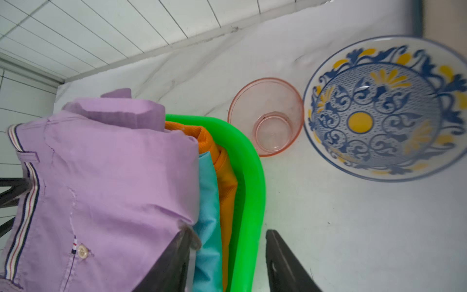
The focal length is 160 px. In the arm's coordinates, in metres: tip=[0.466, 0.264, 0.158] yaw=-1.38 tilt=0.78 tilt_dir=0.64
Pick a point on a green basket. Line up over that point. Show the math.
Green basket: at (245, 256)
Where the gripper would land: (247, 226)
Error right in the picture ≈ -0.002 m
Error up in the picture ≈ -0.019 m
Picture right, in the arm's axes = (cos(yaw), sin(yaw)) = (cos(-1.38), sin(-1.38)) = (0.190, -0.982)
Picture up, in the arm's axes = (-sin(yaw), cos(yaw)) = (0.982, 0.190)
Move = error right × picture right + error up × picture up = -0.002 × (0.190, -0.982) + (-0.019) × (0.982, 0.190) = (-0.019, -0.002) m
Target = tip + move = (0.466, 0.264) + (-0.019, -0.002) = (0.447, 0.262) m
Length of the move = √((-0.019)² + (-0.002)²) = 0.019 m
Lined up already (within 0.02 m)? 0.019 < 0.02, so yes
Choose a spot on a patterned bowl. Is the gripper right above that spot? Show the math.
Patterned bowl: at (385, 98)
Where the gripper would land: (247, 226)
Error right in the picture ≈ 0.126 m
Error up in the picture ≈ 0.111 m
Picture right, in the arm's axes = (cos(yaw), sin(yaw)) = (cos(-1.38), sin(-1.38)) = (0.190, -0.982)
Picture up, in the arm's axes = (-sin(yaw), cos(yaw)) = (0.982, 0.190)
Move = error right × picture right + error up × picture up = 0.126 × (0.190, -0.982) + 0.111 × (0.982, 0.190) = (0.133, -0.103) m
Target = tip + move = (0.466, 0.264) + (0.133, -0.103) = (0.599, 0.161) m
Length of the move = √(0.133² + (-0.103)²) = 0.168 m
Lined up (within 0.02 m)? 0.168 ≥ 0.02, so no
